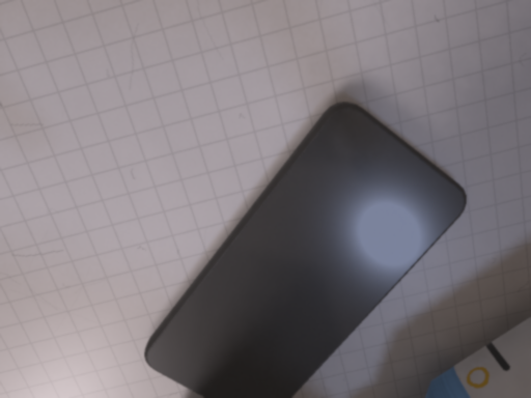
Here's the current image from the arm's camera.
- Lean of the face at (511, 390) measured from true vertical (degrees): 20
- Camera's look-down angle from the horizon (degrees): 70
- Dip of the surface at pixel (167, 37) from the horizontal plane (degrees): 0
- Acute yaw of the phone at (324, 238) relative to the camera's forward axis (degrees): 41
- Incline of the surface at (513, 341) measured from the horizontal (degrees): 75
